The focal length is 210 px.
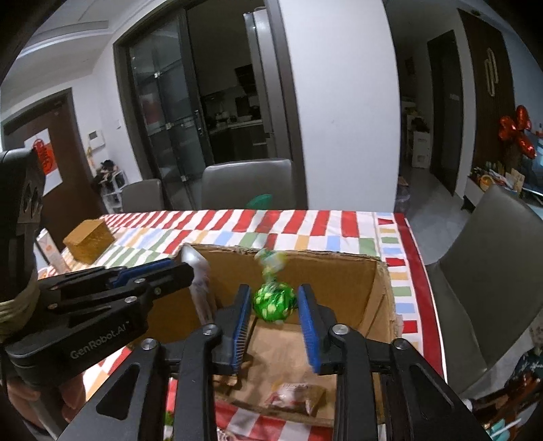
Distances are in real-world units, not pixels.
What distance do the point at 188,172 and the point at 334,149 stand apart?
124.7cm

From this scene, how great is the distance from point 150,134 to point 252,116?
83.96 inches

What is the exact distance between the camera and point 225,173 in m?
0.72

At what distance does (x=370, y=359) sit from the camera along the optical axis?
6.1 centimetres

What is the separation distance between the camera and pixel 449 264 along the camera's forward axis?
0.51 metres

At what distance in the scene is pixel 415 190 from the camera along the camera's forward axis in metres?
2.07

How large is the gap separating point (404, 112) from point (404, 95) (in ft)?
1.38

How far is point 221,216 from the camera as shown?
60.8 cm

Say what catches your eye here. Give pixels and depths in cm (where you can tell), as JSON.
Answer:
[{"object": "open cardboard box", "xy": [350, 292], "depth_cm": 21.4}, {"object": "green foil-wrapped candy", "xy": [274, 300], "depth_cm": 11.0}, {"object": "brown box", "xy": [89, 239]}]

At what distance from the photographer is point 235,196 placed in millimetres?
723

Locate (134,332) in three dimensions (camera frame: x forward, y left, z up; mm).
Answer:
(69, 61, -43)

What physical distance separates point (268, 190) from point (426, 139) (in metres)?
3.08

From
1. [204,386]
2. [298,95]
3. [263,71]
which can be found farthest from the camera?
[263,71]

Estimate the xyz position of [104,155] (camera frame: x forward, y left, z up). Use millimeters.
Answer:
(1626, 1879, 866)

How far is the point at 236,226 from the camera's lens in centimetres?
55.2

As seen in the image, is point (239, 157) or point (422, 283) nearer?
point (422, 283)

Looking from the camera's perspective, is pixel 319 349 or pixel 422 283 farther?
pixel 422 283

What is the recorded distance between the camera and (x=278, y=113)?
1221mm
